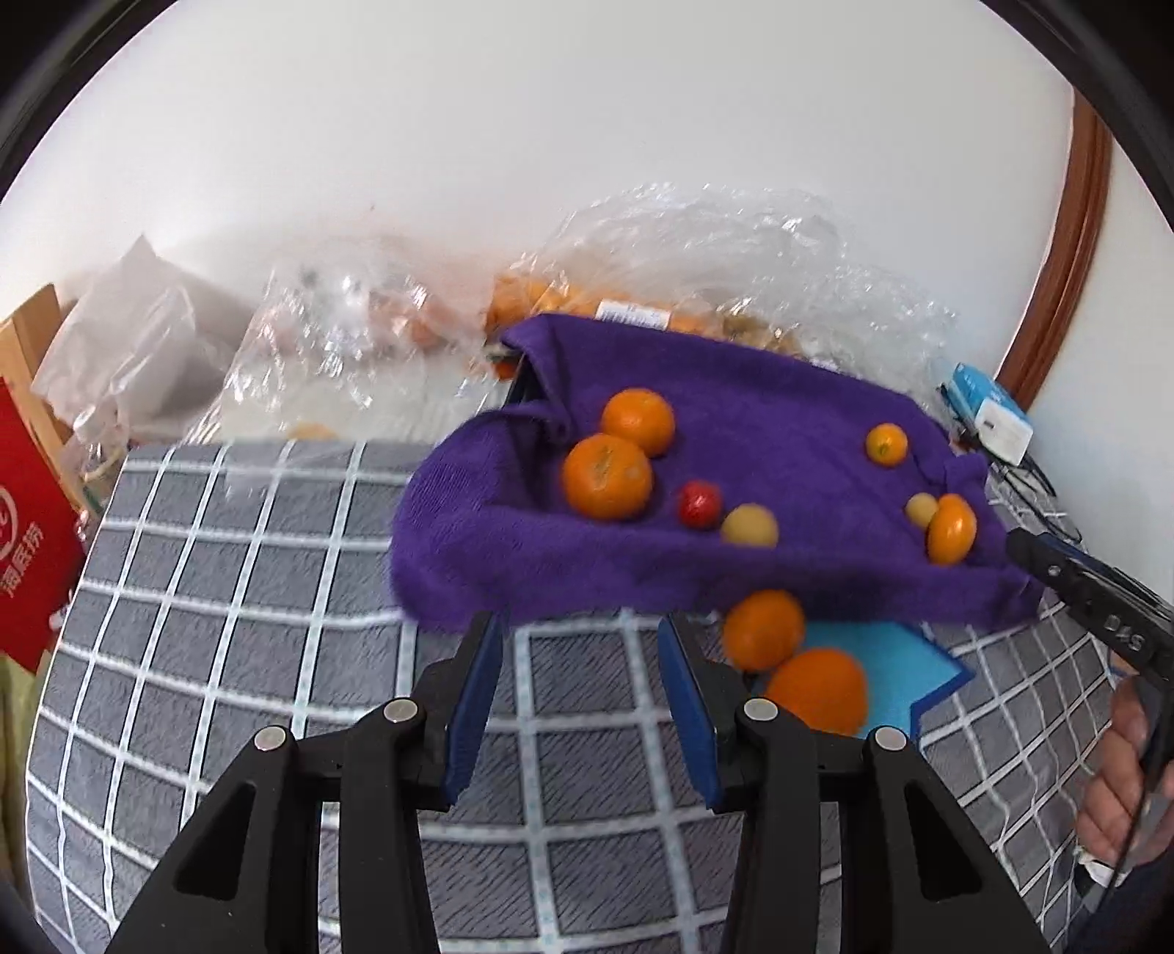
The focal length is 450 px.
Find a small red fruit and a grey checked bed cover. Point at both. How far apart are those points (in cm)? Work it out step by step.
Small red fruit: at (698, 505), depth ≈ 19.8 cm
Grey checked bed cover: at (242, 588), depth ≈ 15.3 cm
Difference across the image ≈ 20.4 cm
Depth difference = 19.8 − 15.3 = 4.5 cm
Straight-line distance = √(difference across the image² + depth difference²) = √(20.4² + 4.5²) = 20.9 cm
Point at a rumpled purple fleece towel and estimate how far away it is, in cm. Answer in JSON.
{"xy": [733, 412], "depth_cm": 29.7}
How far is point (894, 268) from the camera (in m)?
0.375
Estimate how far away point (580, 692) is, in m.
0.151
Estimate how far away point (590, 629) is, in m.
0.170
